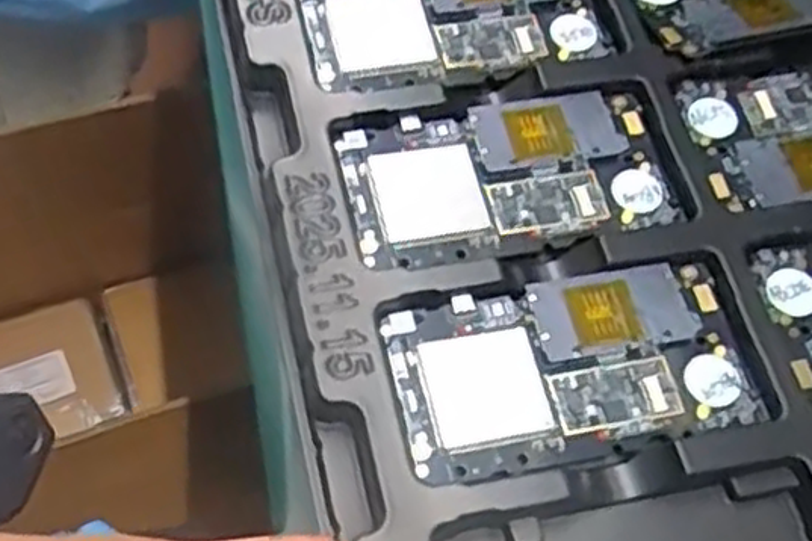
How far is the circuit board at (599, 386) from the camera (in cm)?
34.1
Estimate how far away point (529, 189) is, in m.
0.371
